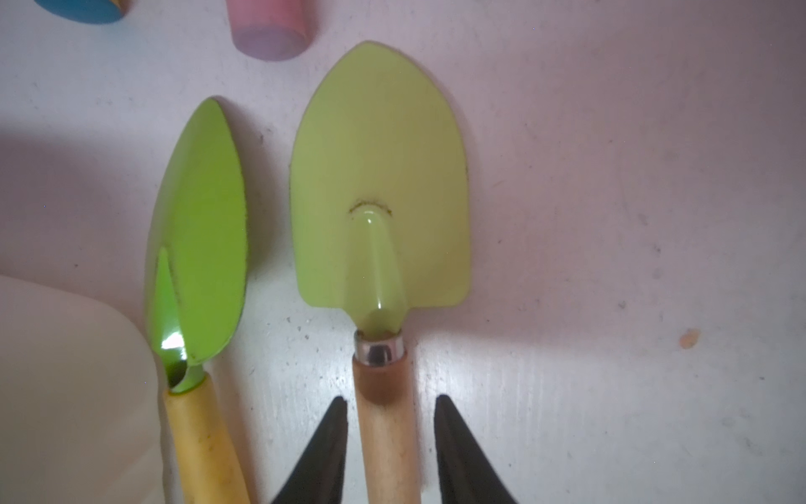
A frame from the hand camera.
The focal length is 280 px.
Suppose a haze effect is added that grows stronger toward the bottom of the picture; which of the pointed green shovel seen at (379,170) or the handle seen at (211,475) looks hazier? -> The handle.
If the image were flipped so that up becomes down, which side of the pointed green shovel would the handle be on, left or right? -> Left.
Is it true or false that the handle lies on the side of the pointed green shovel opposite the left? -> False.
